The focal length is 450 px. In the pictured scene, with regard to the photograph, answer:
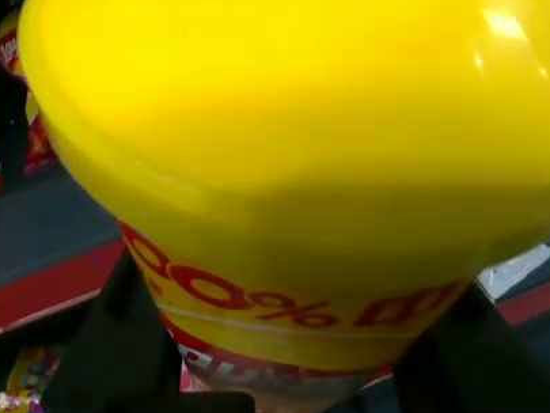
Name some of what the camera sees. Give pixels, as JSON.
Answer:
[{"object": "chip can", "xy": [355, 128]}]

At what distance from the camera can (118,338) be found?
76 mm

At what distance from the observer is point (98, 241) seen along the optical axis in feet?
1.257

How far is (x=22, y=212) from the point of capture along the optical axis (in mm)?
448

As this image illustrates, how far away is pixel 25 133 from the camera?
0.536m

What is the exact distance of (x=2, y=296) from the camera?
1.241 ft

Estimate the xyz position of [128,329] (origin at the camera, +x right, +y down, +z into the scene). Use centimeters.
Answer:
(-2.6, 2.2, 7.8)

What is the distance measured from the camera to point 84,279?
0.382m

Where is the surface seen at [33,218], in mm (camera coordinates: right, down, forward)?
(-248, 12, 437)

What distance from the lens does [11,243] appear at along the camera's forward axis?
16.22 inches

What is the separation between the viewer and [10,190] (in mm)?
488

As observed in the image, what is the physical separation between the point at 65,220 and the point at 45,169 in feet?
0.405
